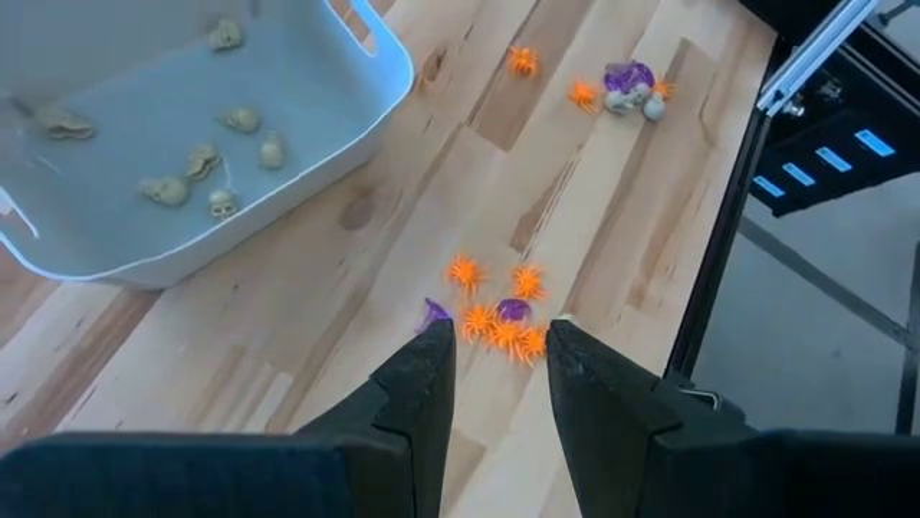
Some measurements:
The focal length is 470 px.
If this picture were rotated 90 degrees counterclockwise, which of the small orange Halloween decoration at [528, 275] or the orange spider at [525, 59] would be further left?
the orange spider
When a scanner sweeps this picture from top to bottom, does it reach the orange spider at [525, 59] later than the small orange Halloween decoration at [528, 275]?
no
